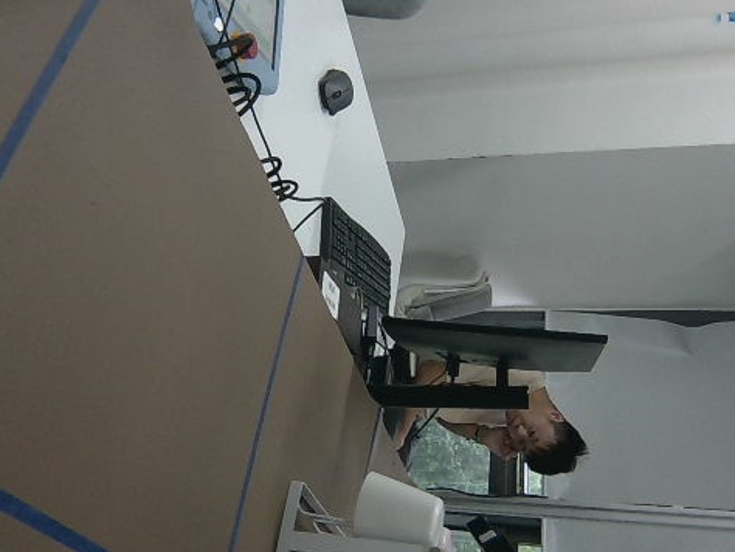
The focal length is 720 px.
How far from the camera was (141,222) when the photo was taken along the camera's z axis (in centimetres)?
47.7

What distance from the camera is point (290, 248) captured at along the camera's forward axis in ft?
2.33

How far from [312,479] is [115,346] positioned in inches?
12.62

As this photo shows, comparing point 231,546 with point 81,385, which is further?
point 231,546

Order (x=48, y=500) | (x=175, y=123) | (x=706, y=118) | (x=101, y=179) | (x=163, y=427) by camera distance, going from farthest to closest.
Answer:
(x=706, y=118) → (x=175, y=123) → (x=163, y=427) → (x=101, y=179) → (x=48, y=500)

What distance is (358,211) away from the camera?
4.178 ft

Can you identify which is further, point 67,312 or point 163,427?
point 163,427

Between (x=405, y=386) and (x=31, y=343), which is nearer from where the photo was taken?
(x=31, y=343)

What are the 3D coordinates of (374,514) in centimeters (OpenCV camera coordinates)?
(0.8, 25.6, 76.9)

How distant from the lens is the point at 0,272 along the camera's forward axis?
35.6 cm

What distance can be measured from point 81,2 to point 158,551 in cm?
34.7

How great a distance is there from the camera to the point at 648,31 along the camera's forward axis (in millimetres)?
2466

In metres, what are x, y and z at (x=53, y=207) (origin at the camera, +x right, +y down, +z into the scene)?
(-0.176, -0.039, 0.398)

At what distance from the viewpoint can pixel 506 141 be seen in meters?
2.47

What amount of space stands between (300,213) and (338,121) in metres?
0.27

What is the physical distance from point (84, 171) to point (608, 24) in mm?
2467

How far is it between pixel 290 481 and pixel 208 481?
0.481 ft

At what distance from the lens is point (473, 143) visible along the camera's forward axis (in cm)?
251.1

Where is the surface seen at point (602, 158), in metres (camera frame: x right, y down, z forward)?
(0.748, -0.373, 2.348)

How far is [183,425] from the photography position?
0.50m

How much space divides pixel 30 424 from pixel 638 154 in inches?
88.67

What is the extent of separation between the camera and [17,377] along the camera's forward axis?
1.177 feet

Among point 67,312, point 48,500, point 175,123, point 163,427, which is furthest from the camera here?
point 175,123
